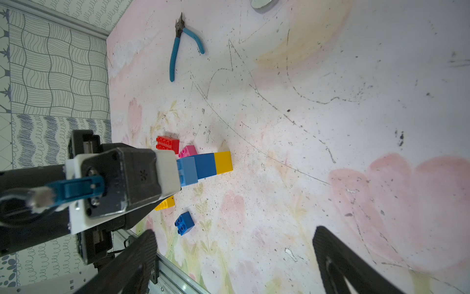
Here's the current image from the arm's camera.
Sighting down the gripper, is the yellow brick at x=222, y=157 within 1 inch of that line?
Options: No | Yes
No
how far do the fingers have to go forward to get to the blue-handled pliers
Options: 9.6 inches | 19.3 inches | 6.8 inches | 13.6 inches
13.6 inches
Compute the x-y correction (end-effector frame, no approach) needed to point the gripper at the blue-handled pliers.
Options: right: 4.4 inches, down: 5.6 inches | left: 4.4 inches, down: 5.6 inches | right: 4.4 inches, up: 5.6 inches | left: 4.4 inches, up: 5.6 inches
left: 4.4 inches, up: 5.6 inches
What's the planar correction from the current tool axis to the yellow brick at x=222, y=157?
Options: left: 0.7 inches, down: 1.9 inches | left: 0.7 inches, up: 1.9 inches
left: 0.7 inches, down: 1.9 inches
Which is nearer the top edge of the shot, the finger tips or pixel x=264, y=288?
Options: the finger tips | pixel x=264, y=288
the finger tips
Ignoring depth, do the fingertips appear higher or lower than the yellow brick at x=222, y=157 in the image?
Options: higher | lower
lower
